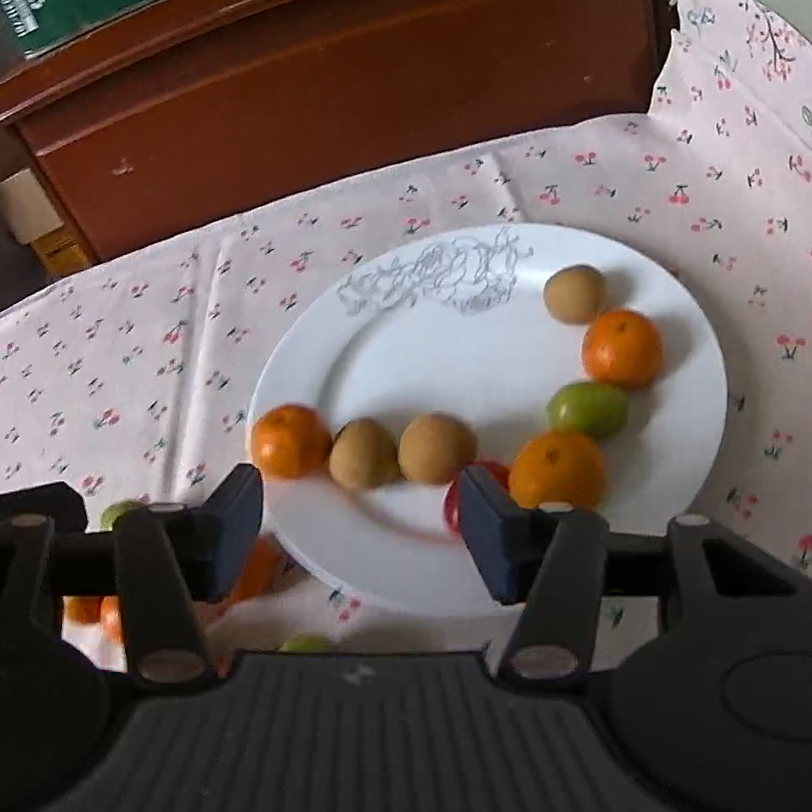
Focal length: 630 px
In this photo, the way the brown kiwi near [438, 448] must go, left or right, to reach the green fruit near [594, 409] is right.
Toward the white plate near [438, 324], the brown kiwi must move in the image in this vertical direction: up.
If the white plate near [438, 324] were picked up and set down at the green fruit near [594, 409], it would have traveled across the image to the right.
